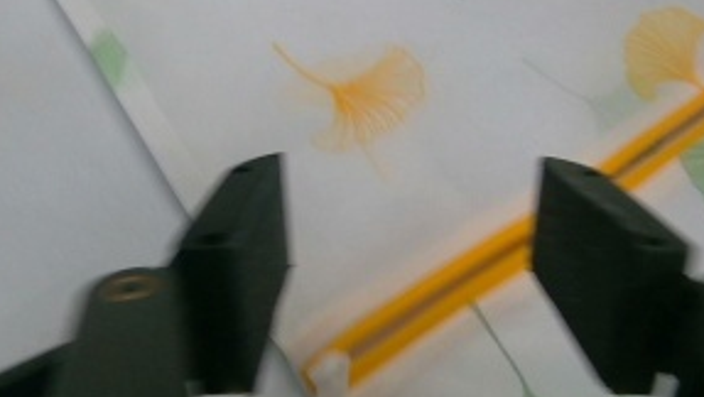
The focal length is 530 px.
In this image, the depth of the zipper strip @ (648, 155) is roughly 19 centimetres.
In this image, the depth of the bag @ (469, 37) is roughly 22 centimetres.
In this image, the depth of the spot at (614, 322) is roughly 8 centimetres.
